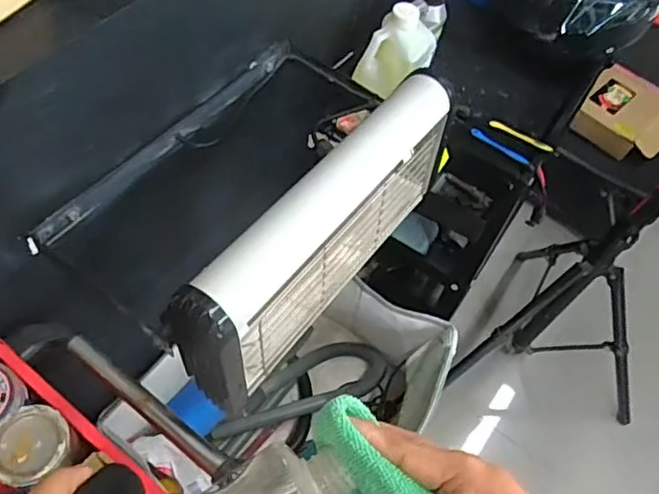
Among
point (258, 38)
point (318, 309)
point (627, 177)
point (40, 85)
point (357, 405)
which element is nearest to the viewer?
point (357, 405)

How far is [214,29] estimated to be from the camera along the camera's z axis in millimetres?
664

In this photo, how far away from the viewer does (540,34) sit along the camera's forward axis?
97.2 cm

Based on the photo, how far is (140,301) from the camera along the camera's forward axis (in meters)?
0.813

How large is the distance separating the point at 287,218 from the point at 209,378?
177 millimetres

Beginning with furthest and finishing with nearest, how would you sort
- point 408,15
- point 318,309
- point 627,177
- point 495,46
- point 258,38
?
1. point 627,177
2. point 495,46
3. point 408,15
4. point 258,38
5. point 318,309

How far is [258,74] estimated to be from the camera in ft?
2.575

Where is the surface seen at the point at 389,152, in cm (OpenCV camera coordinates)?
(6.6, -10.3, 64.0)

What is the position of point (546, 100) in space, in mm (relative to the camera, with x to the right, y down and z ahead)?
(375, -254, 1023)

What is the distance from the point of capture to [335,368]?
1376mm

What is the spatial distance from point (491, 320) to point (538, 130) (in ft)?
2.263

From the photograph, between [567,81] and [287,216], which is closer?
[287,216]

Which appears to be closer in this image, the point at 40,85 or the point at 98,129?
the point at 40,85

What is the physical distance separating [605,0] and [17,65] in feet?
2.753

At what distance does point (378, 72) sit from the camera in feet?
2.917

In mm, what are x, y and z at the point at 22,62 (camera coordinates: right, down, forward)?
(-268, -161, 500)

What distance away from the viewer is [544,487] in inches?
60.99

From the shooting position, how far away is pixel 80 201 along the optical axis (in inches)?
24.77

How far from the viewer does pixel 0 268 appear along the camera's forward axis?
590mm

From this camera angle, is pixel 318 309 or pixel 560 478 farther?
pixel 560 478

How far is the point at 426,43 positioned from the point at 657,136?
88.0 cm

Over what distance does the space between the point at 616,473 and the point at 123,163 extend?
58.98 inches

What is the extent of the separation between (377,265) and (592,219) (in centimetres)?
60.6
